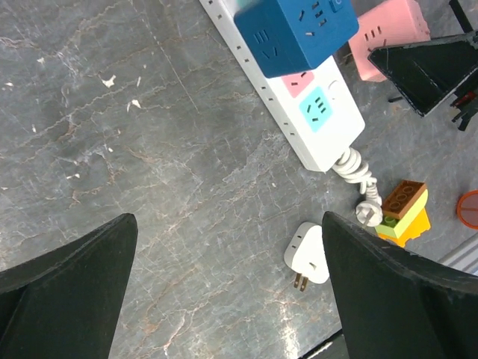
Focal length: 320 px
- If you push the white power strip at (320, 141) sideways from its left side, as seen from the camera, does it move away from the gripper or toward the gripper?
- away from the gripper
- Which side should I shove the white power strip from, left or right, so it slides out of the frame across the more distant side edge?
- right
- If the photo were a map with north at the top, would the white power strip be north of the white plug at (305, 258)?
- yes
- Suppose the picture is drawn on a screen starting at its bottom row. Which shows up first, the blue cube at (293, 30) or the white plug?
- the white plug
